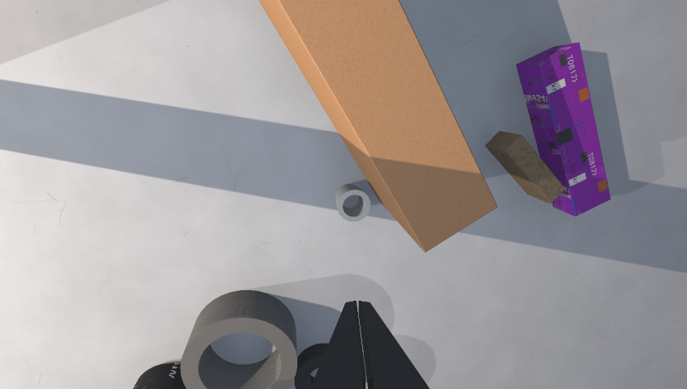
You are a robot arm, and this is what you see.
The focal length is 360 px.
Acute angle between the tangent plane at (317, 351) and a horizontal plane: 90 degrees
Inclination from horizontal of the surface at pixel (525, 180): 89 degrees
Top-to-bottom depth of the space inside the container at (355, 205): 0.9 in
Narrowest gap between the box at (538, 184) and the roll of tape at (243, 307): 10.5 in
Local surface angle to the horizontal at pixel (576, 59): 0 degrees
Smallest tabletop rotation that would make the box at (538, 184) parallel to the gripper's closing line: 44 degrees
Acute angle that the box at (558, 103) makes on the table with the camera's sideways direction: 66 degrees
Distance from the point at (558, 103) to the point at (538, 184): 3.0 in
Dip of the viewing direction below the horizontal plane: 72 degrees
